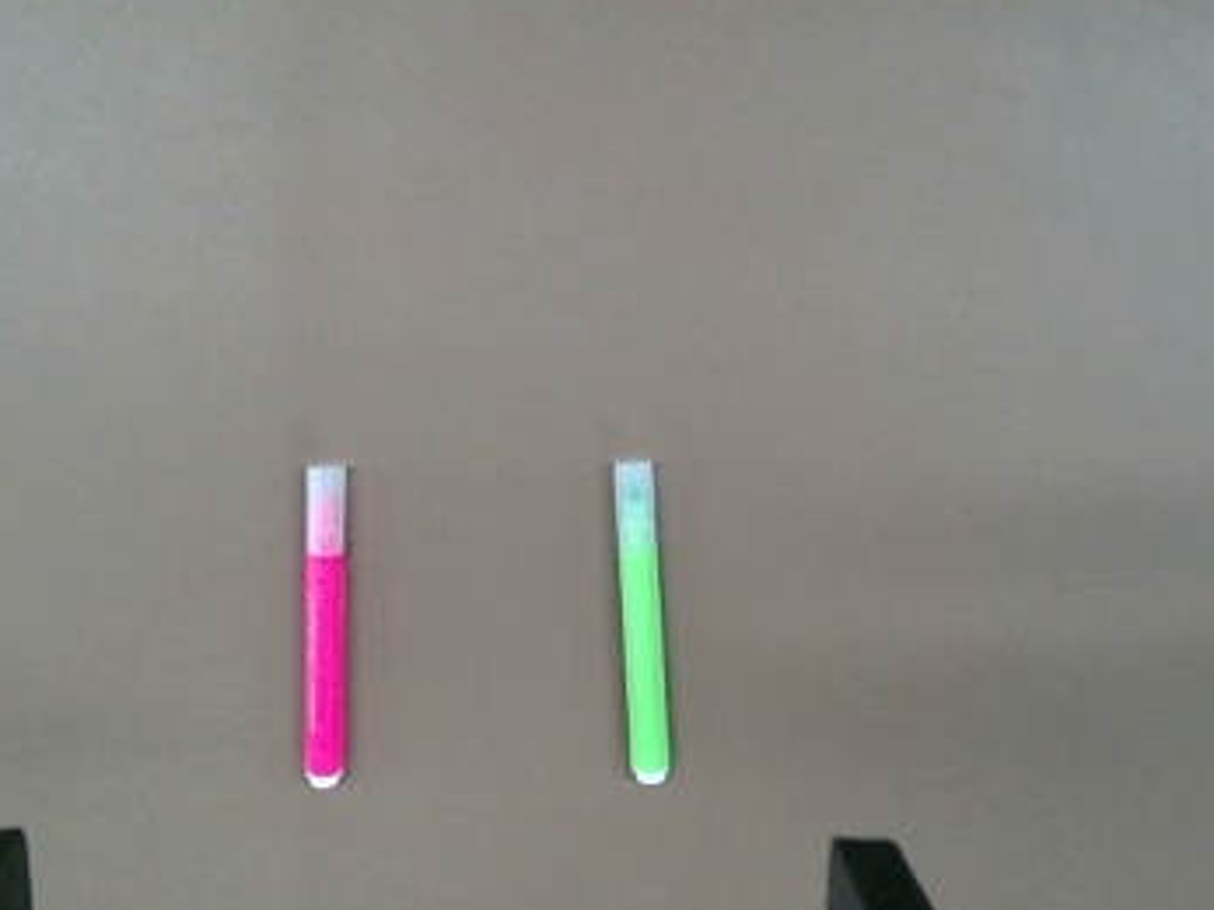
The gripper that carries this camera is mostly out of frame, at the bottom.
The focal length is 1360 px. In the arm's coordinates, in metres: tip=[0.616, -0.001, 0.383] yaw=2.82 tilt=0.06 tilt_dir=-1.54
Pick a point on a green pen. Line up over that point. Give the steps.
Green pen: at (631, 477)
Going straight down, the gripper lands at: (518, 469)
Gap right in the image ≈ 0.046 m
Gap up in the image ≈ -0.003 m
Image right, in the arm's axes = (cos(yaw), sin(yaw)) = (cos(2.82), sin(2.82)) = (-0.949, 0.316)
Image up, in the arm's axes = (-sin(yaw), cos(yaw)) = (-0.316, -0.949)
Move = gap right × image right + gap up × image up = 0.046 × (-0.949, 0.316) + (-0.003) × (-0.316, -0.949) = (-0.043, 0.017) m
Goal = tip + move = (0.616, -0.001) + (-0.043, 0.017) = (0.573, 0.016) m
Distance to move = √((-0.043)² + 0.017²) = 0.046 m
Lined up before the move (within 0.02 m)? 0.046 ≥ 0.02, so no
